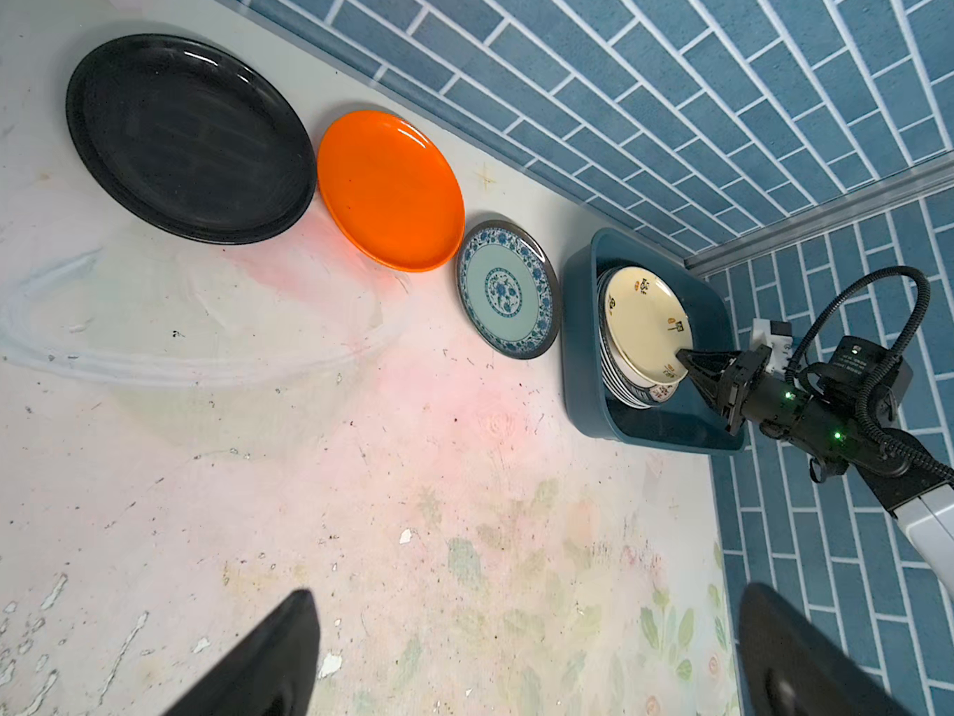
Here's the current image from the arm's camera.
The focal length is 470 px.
What's the vertical direction in the image for the gripper to approach the orange plate located at (384, 171)? -> up
How should the gripper move laterally to line up with the black plate located at (192, 143): to the right or to the left? -> left
Which lateral direction should the end effector move to line up with the orange plate located at (384, 171)? -> left
After a forward step of 0.5 metres, would the gripper's fingertips sit short of the black plate located at (192, 143)? Answer yes or no. -> No
